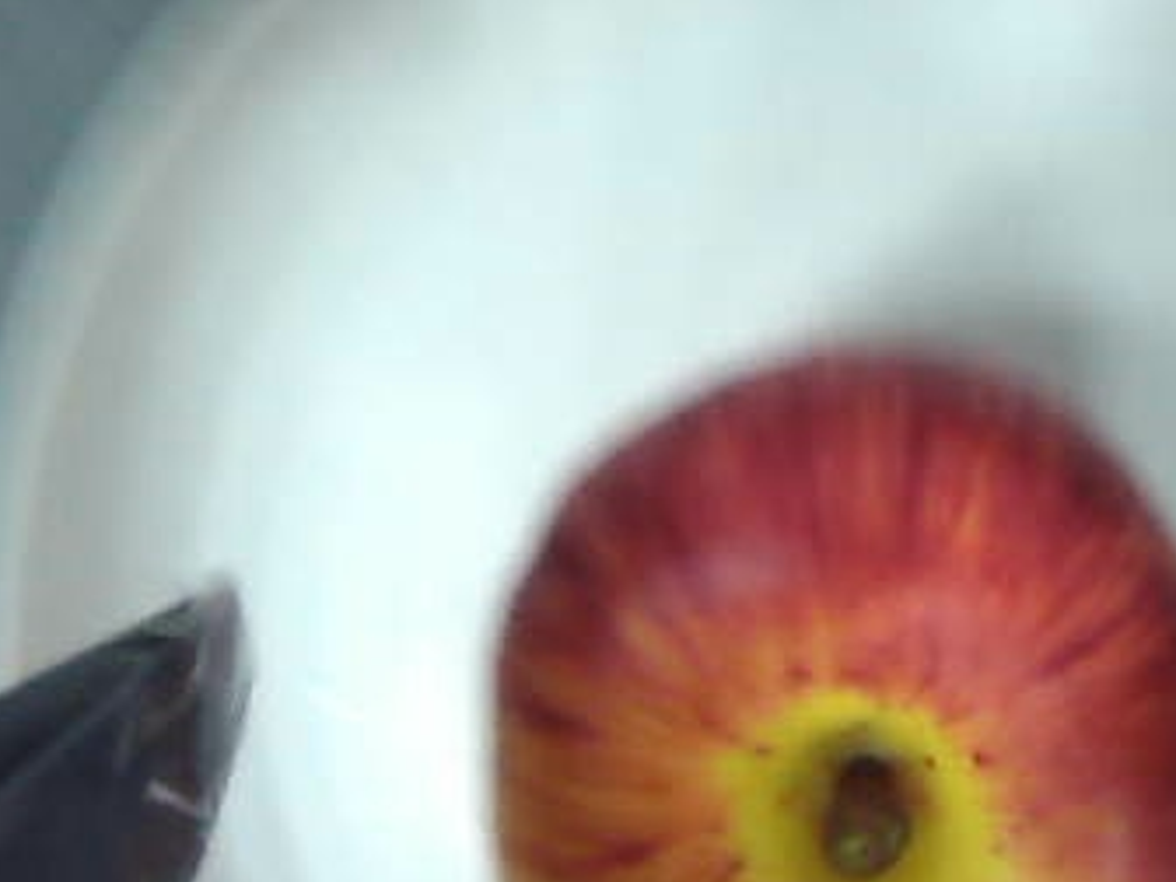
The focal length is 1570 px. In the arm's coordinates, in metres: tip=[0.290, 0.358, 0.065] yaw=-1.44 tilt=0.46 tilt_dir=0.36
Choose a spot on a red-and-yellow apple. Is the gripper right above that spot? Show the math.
Red-and-yellow apple: at (859, 712)
Spot straight below the gripper: (782, 629)
Error right in the picture ≈ 0.006 m
Error up in the picture ≈ -0.005 m
Picture right, in the arm's axes = (cos(yaw), sin(yaw)) = (cos(-1.44), sin(-1.44)) = (0.130, -0.991)
Picture up, in the arm's axes = (-sin(yaw), cos(yaw)) = (0.991, 0.130)
Move = error right × picture right + error up × picture up = 0.006 × (0.130, -0.991) + (-0.005) × (0.991, 0.130) = (-0.004, -0.007) m
Target = tip + move = (0.290, 0.358) + (-0.004, -0.007) = (0.286, 0.351) m
Distance to move = √((-0.004)² + (-0.007)²) = 0.008 m
Lined up (within 0.02 m)? 0.008 < 0.02, so yes
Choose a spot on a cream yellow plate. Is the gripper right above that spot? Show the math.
Cream yellow plate: at (334, 187)
Spot straight below the gripper: (782, 629)
Error right in the picture ≈ -0.062 m
Error up in the picture ≈ 0.047 m
Picture right, in the arm's axes = (cos(yaw), sin(yaw)) = (cos(-1.44), sin(-1.44)) = (0.130, -0.991)
Picture up, in the arm's axes = (-sin(yaw), cos(yaw)) = (0.991, 0.130)
Move = error right × picture right + error up × picture up = -0.062 × (0.130, -0.991) + 0.047 × (0.991, 0.130) = (0.039, 0.068) m
Target = tip + move = (0.290, 0.358) + (0.039, 0.068) = (0.329, 0.426) m
Distance to move = √(0.039² + 0.068²) = 0.078 m
Lined up (within 0.02 m)? 0.078 ≥ 0.02, so no
